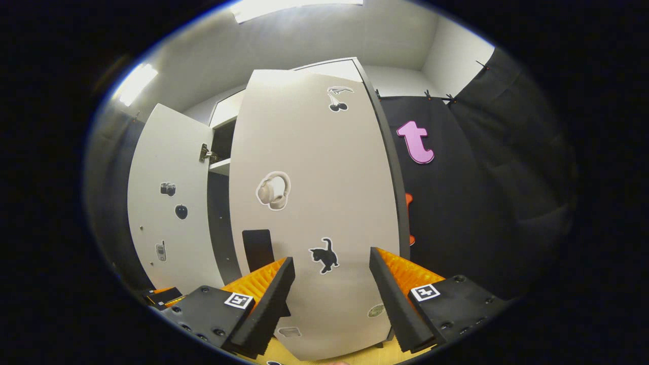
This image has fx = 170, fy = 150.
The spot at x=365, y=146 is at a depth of 11 inches.
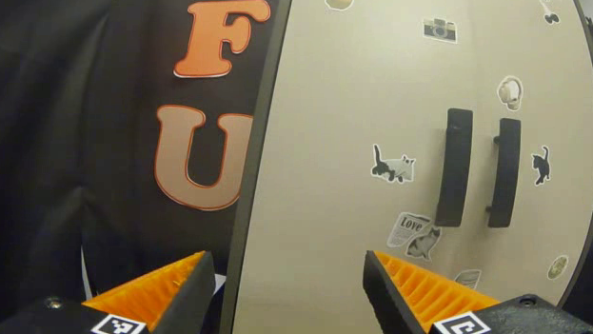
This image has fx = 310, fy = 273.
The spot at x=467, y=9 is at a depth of 12 inches.
